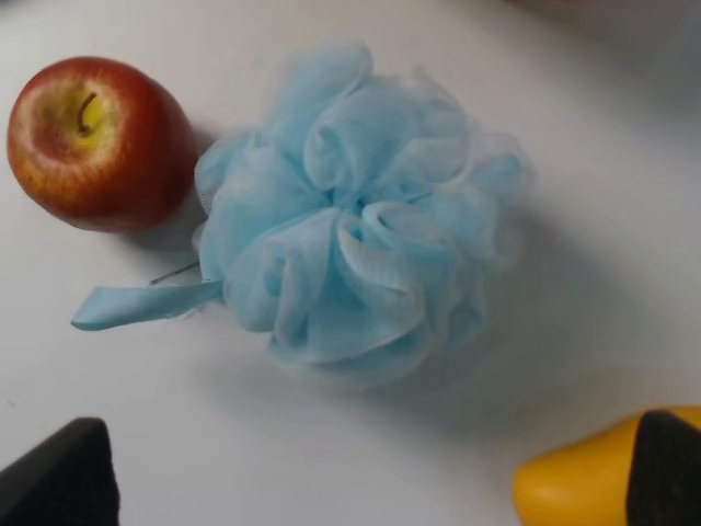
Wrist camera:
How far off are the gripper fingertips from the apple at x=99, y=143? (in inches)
around 8.2 inches
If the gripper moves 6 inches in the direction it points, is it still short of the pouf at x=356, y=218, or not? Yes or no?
no
